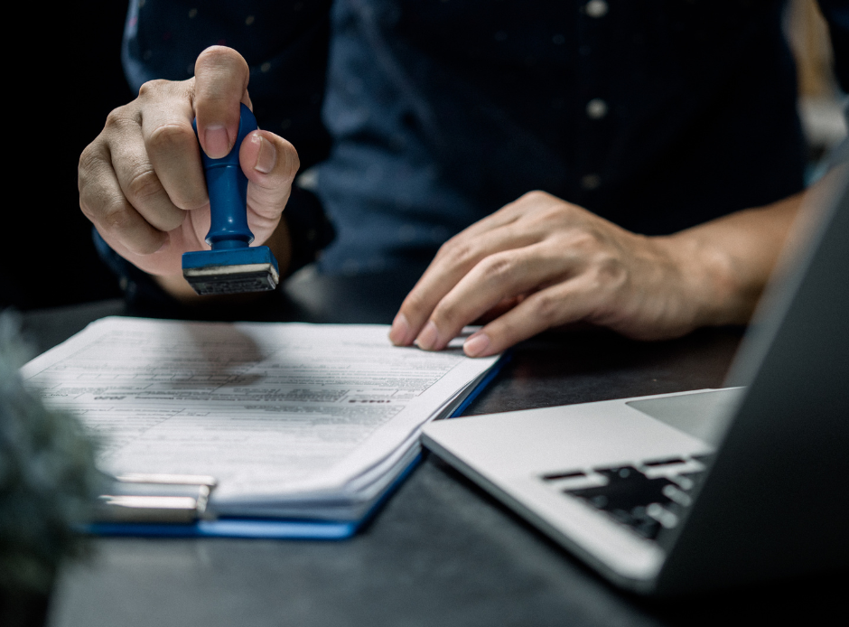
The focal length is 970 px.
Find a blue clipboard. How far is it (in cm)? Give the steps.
Pixel: (280, 524)
Edge pixels: (85, 531), (511, 354)
Size in the image = √((511 - 85)² + (531 - 354)²) = 461 px
Actual size ≈ 21.1 cm
Distance from the camera = focal length · actual size / size in the image = 970 · 21.1 / 461 = 44.4 cm
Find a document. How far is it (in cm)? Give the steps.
Pixel: (256, 407)
Edge pixels: (25, 382), (444, 411)
Size in the image = √((444 - 25)² + (411 - 382)²) = 420 px
Actual size ≈ 25.3 cm
Distance from the camera = focal length · actual size / size in the image = 970 · 25.3 / 420 = 58.4 cm
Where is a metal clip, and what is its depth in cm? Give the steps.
Pixel: (156, 499)
Edge pixels: (97, 503), (209, 494)
Size in the image = √((209 - 97)² + (503 - 494)²) = 112 px
Actual size ≈ 5.2 cm
Distance from the camera = focal length · actual size / size in the image = 970 · 5.2 / 112 = 45.0 cm
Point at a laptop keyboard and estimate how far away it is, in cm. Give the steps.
Pixel: (636, 491)
Edge pixels: (542, 478), (692, 492)
Size in the image = √((692 - 542)² + (492 - 478)²) = 151 px
Actual size ≈ 6.8 cm
Distance from the camera = focal length · actual size / size in the image = 970 · 6.8 / 151 = 43.7 cm
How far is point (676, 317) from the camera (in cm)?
76.8
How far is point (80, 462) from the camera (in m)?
0.34
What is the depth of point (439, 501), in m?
0.47
